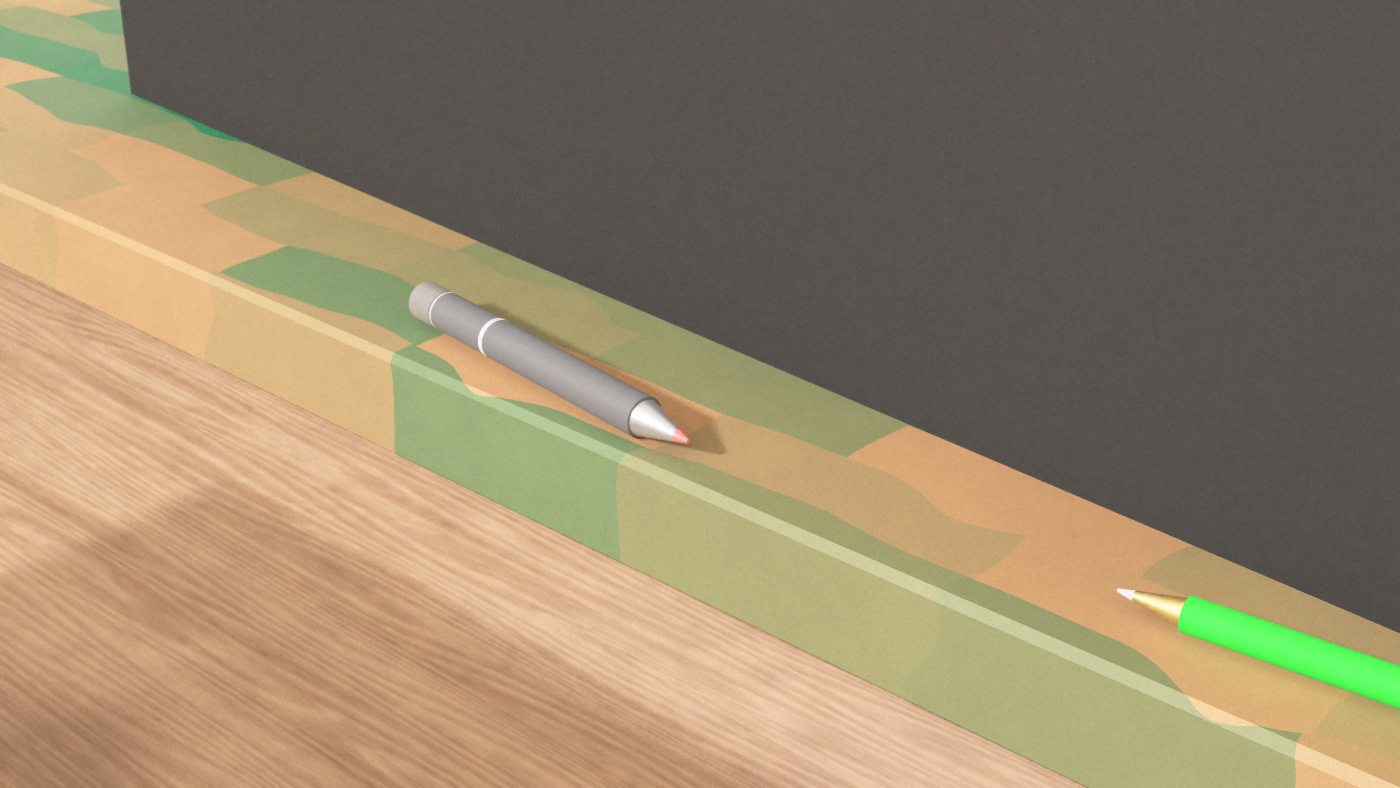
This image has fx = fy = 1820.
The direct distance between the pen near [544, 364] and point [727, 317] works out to 0.05 m.
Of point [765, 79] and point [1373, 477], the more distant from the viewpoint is point [765, 79].
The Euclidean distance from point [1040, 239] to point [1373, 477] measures 0.08 m.
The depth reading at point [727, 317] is 0.47 m.
